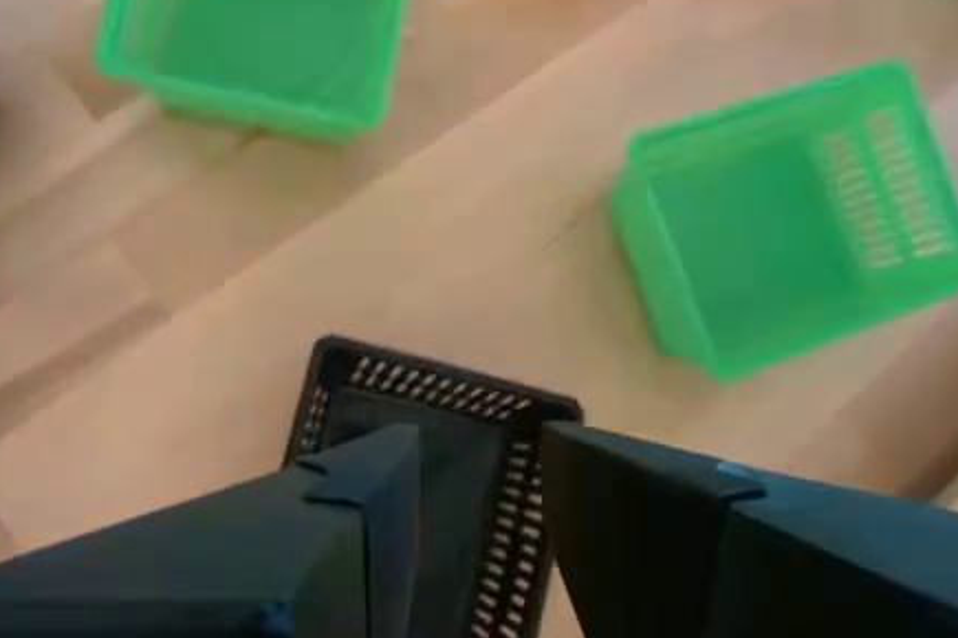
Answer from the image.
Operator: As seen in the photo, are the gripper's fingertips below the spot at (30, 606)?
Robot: No.
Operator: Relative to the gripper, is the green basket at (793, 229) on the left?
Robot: no
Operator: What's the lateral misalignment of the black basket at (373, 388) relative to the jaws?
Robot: To line the gripper up with the black basket at (373, 388), it needs to move 0.026 m to the left.
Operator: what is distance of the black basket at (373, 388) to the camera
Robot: The estimated depth of the black basket at (373, 388) from the camera is 0.321 m.
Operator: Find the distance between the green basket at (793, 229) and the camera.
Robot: The estimated depth of the green basket at (793, 229) from the camera is 0.373 m.
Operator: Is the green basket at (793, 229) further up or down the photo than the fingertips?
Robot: In the photo, the green basket at (793, 229) appears further up.
